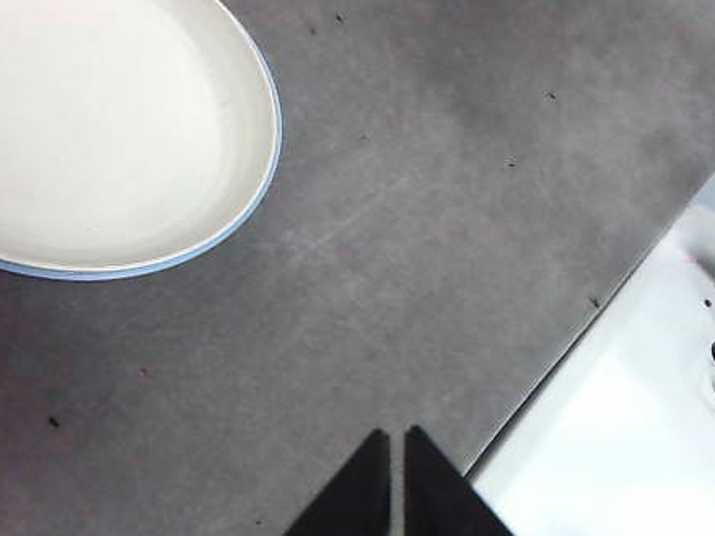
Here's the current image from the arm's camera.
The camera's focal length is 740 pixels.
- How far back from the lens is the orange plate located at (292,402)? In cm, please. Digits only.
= not in frame
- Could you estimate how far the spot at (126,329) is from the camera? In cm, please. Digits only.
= 35.2
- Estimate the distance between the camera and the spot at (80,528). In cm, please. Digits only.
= 31.2
